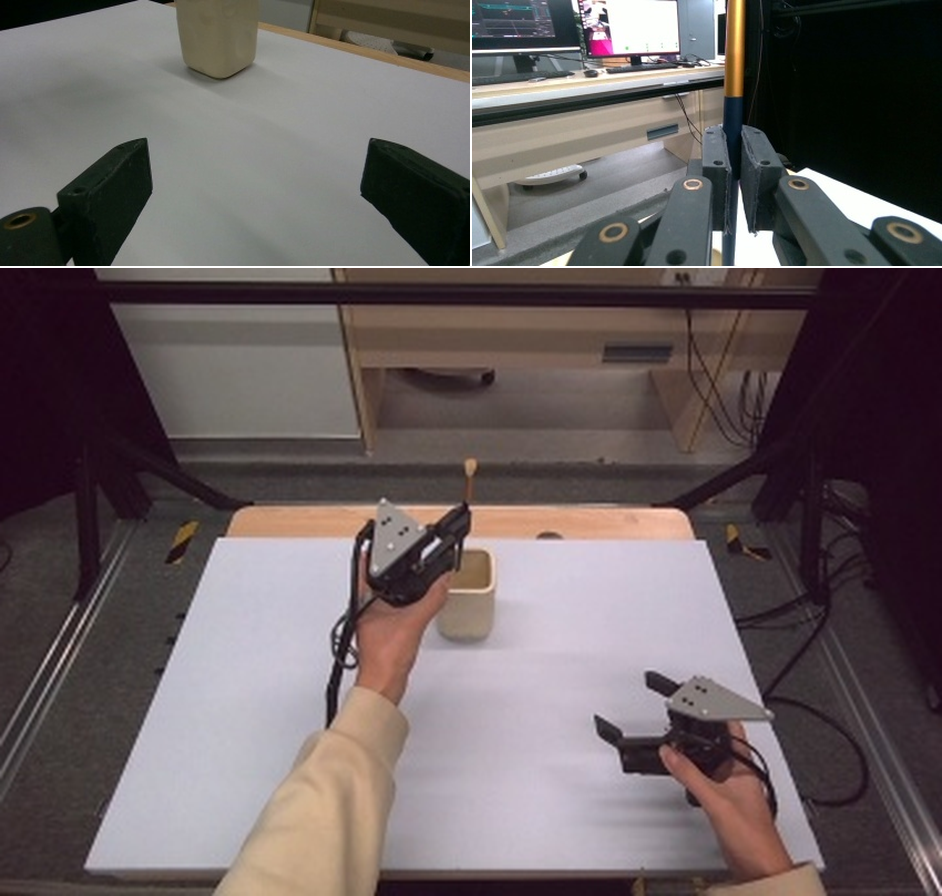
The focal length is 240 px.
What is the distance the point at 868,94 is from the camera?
41.58 inches

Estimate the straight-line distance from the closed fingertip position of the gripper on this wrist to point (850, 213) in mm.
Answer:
383

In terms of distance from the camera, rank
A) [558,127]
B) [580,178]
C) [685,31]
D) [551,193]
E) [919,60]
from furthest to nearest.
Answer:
1. [685,31]
2. [580,178]
3. [551,193]
4. [558,127]
5. [919,60]

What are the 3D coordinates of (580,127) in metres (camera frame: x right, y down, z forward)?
(-0.650, -0.026, 1.222)

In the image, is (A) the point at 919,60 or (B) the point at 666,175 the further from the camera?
(B) the point at 666,175

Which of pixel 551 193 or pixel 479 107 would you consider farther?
pixel 551 193

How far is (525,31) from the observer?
50.88 inches

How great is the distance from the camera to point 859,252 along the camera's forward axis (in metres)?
0.045

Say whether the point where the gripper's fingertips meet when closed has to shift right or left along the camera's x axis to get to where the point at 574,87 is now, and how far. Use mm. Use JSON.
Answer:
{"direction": "left", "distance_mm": 641}

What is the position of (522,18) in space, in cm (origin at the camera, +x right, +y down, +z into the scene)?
(-98.2, -61.0, 126.6)

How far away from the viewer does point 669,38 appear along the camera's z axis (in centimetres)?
166.2

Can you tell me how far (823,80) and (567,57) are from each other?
62.00 inches

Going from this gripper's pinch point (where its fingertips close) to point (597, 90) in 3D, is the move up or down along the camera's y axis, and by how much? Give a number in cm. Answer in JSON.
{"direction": "up", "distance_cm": 21.0}

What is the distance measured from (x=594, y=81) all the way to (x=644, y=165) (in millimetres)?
885

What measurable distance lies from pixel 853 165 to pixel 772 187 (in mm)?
1328

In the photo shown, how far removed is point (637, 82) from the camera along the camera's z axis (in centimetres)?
108.5

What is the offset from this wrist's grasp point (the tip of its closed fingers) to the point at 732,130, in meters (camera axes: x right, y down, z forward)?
(0.001, -0.009, -0.011)

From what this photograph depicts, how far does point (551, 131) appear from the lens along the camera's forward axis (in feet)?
3.777

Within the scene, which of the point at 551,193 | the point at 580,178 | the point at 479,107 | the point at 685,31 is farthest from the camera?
the point at 685,31

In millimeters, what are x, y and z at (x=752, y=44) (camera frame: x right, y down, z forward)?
(243, -478, 1283)

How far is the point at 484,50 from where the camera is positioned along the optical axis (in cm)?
123.1

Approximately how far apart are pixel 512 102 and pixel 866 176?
1.644 metres

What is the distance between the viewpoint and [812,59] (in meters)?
1.234

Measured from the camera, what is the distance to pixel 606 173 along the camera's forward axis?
1.804 meters

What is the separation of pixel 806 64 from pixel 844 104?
0.958 feet

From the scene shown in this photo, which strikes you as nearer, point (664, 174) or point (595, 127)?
point (595, 127)

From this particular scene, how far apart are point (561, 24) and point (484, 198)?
978 mm
